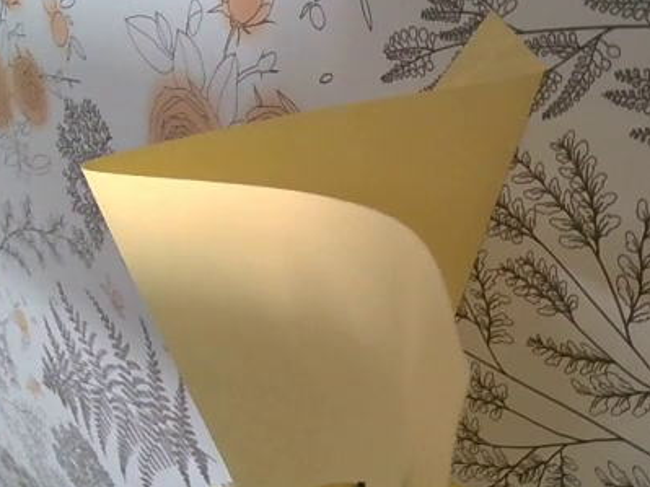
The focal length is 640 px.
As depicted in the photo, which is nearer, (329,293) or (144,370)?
(329,293)

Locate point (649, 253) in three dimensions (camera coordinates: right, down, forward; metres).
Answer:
(0.056, 0.002, 0.105)

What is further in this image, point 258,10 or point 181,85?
point 181,85

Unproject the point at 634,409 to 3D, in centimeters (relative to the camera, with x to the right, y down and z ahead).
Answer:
(5.9, 3.1, 11.5)

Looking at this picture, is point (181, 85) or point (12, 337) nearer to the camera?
point (181, 85)

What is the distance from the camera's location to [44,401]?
1.211 ft

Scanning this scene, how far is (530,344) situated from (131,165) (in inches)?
3.34

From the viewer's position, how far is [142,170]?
115mm

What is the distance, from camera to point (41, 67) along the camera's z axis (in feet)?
0.825

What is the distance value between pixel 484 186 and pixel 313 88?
0.053 metres

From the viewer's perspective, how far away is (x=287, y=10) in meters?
0.151

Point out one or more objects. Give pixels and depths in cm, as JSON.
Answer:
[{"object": "paper", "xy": [310, 302], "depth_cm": 12.1}]

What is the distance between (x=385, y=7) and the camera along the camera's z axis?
132mm

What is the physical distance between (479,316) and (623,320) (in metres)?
0.031

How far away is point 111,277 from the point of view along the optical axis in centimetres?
26.0

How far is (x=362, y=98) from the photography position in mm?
143

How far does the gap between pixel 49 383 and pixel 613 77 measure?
0.335 m

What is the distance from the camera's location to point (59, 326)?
0.317m
